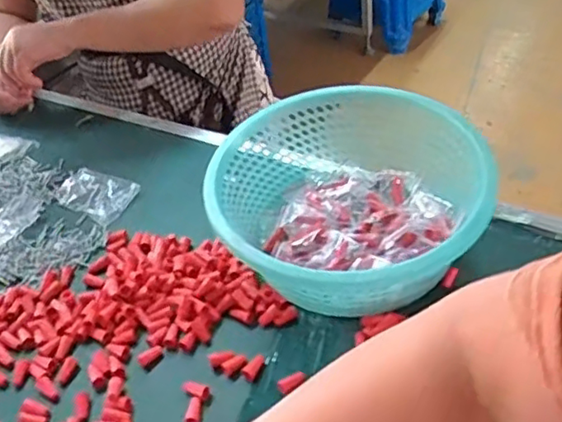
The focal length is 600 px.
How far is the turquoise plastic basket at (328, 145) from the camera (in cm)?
61.2
